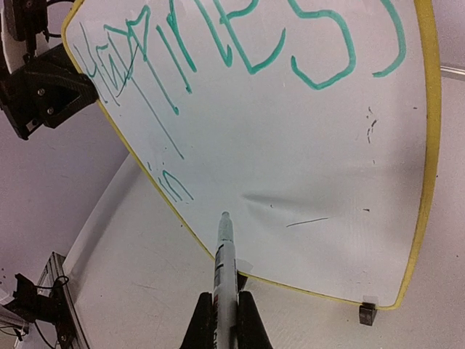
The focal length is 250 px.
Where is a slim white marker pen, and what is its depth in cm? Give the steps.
Pixel: (224, 251)
Opposite edges: (213, 280), (237, 280)
Span in pixels = 237 - 213 = 24 px
Real span: about 1.1 cm
Depth = focal length * real span / span in pixels = 250 * 1.1 / 24 = 11.5 cm
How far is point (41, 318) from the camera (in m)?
0.390
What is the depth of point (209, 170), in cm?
16.6
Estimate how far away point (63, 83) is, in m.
0.165
